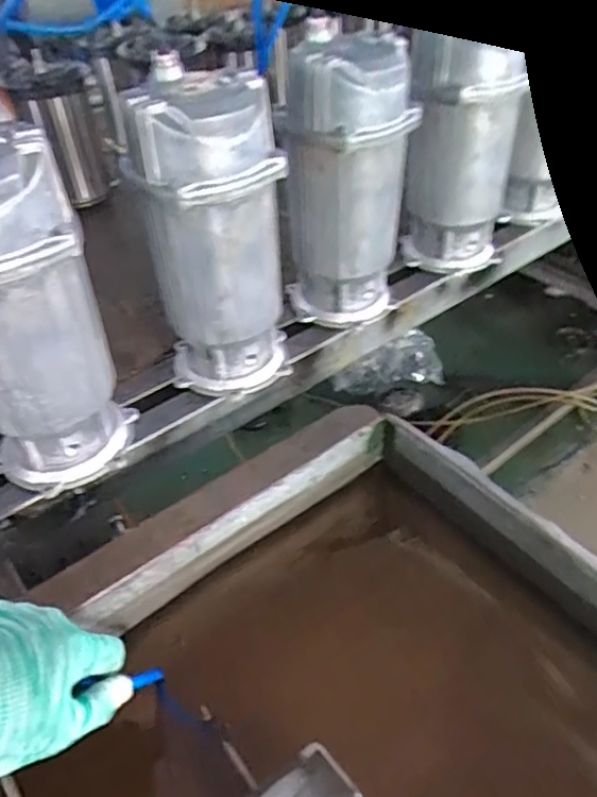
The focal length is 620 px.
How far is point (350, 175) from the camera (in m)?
0.624
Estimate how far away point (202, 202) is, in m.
0.553
